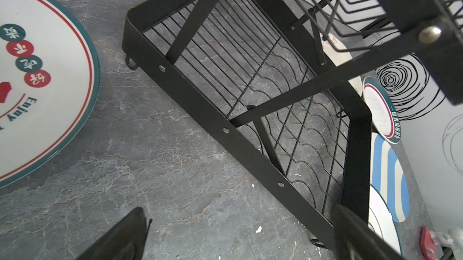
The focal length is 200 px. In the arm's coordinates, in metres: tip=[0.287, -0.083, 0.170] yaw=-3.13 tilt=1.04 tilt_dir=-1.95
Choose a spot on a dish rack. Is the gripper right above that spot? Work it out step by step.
Dish rack: pixel (226, 44)
Going straight down, the gripper lands at: (156, 212)
Error right in the picture ≈ 0.072 m
Error up in the picture ≈ 0.244 m
Picture right, in the arm's axes = (cos(yaw), sin(yaw)) = (cos(-3.13), sin(-3.13)) = (-1.000, -0.012)
Picture up, in the arm's axes = (-sin(yaw), cos(yaw)) = (0.012, -1.000)
Move = error right × picture right + error up × picture up = 0.072 × (-1.000, -0.012) + 0.244 × (0.012, -1.000) = (-0.069, -0.245) m
Target = tip + move = (0.287, -0.083) + (-0.069, -0.245) = (0.218, -0.328) m
Distance to move = √((-0.069)² + (-0.245)²) = 0.255 m
Lined up (within 0.02 m)? 0.255 ≥ 0.02, so no
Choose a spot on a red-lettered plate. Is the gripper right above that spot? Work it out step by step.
Red-lettered plate: pixel (28, 66)
Going straight down, the gripper lands at: (156, 212)
Error right in the picture ≈ -0.142 m
Error up in the picture ≈ 0.121 m
Picture right, in the arm's axes = (cos(yaw), sin(yaw)) = (cos(-3.13), sin(-3.13)) = (-1.000, -0.012)
Picture up, in the arm's axes = (-sin(yaw), cos(yaw)) = (0.012, -1.000)
Move = error right × picture right + error up × picture up = -0.142 × (-1.000, -0.012) + 0.121 × (0.012, -1.000) = (0.143, -0.119) m
Target = tip + move = (0.287, -0.083) + (0.143, -0.119) = (0.430, -0.202) m
Distance to move = √(0.143² + (-0.119)²) = 0.186 m
Lined up (within 0.02 m)? 0.186 ≥ 0.02, so no
